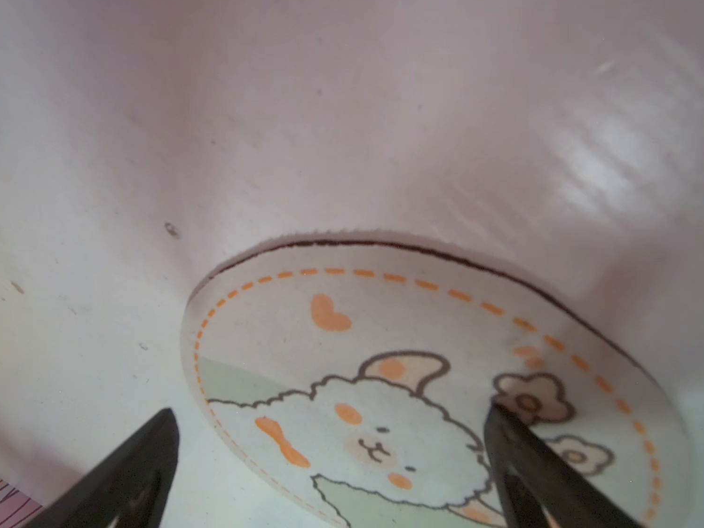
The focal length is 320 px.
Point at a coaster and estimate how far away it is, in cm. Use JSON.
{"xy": [353, 348], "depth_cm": 10.1}
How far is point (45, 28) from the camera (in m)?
0.08
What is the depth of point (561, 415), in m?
0.09
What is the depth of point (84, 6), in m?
0.07
